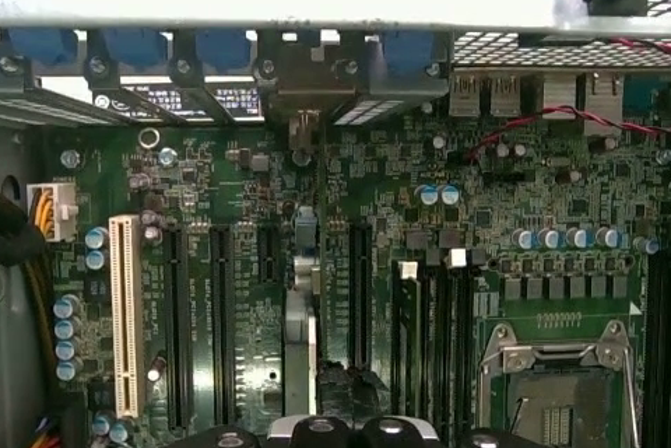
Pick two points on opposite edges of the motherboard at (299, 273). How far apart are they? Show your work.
True size ≈ 27.3 cm
Opposite edges: (55, 271), (649, 277)
Size in the image = √((649 − 55)² + (277 − 271)²) = 594 px
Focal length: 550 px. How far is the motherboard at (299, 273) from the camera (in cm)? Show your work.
Depth = focal length × true size / size in the image = 550 × 27.3 / 594 = 25.3 cm
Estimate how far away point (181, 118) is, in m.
0.219
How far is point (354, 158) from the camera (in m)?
0.246
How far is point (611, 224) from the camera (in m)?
0.257
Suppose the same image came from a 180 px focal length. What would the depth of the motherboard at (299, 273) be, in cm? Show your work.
Depth = focal length × true size / size in the image = 180 × 27.3 / 594 = 8.3 cm
